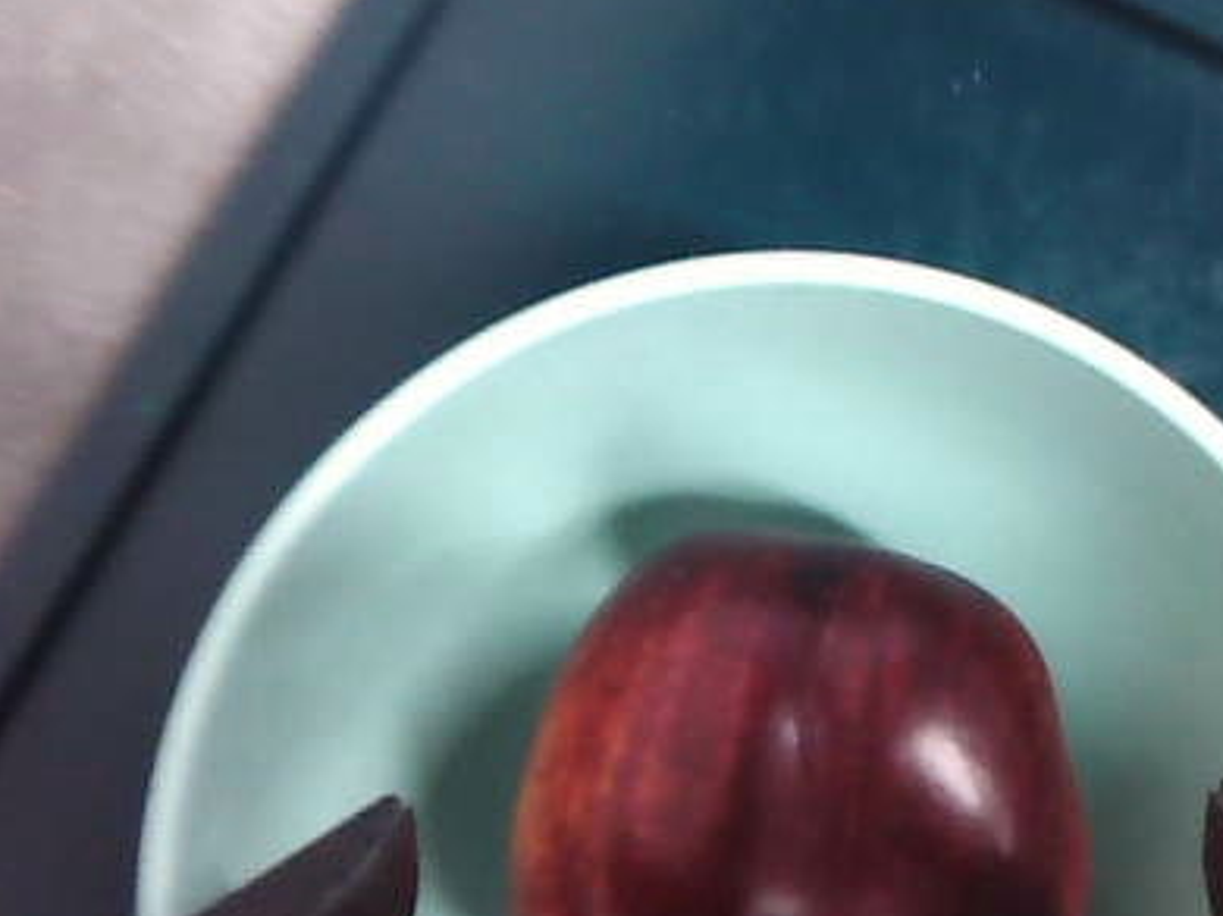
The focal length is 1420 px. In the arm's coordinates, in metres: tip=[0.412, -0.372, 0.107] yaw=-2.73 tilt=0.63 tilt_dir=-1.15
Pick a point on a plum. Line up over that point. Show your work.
Plum: pixel (801, 836)
Where the gripper would land: (829, 837)
Offset right in the image ≈ -0.003 m
Offset up in the image ≈ 0.000 m
Image right, in the arm's axes = (cos(yaw), sin(yaw)) = (cos(-2.73), sin(-2.73)) = (-0.916, -0.400)
Image up, in the arm's axes = (-sin(yaw), cos(yaw)) = (0.400, -0.916)
Move = offset right × image right + offset up × image up = -0.003 × (-0.916, -0.400) + 0.000 × (0.400, -0.916) = (0.003, 0.001) m
Target = tip + move = (0.412, -0.372) + (0.003, 0.001) = (0.415, -0.371) m
Length of the move = √(0.003² + 0.001²) = 0.003 m
Lined up before the move (within 0.02 m)? 0.003 < 0.02, so yes
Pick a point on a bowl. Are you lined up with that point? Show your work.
Bowl: pixel (327, 641)
Where the gripper would land: (829, 837)
Offset right in the image ≈ -0.056 m
Offset up in the image ≈ 0.022 m
Image right, in the arm's axes = (cos(yaw), sin(yaw)) = (cos(-2.73), sin(-2.73)) = (-0.916, -0.400)
Image up, in the arm's axes = (-sin(yaw), cos(yaw)) = (0.400, -0.916)
Move = offset right × image right + offset up × image up = -0.056 × (-0.916, -0.400) + 0.022 × (0.400, -0.916) = (0.060, 0.002) m
Target = tip + move = (0.412, -0.372) + (0.060, 0.002) = (0.472, -0.370) m
Length of the move = √(0.060² + 0.002²) = 0.060 m
Lined up (within 0.02 m)? 0.060 ≥ 0.02, so no
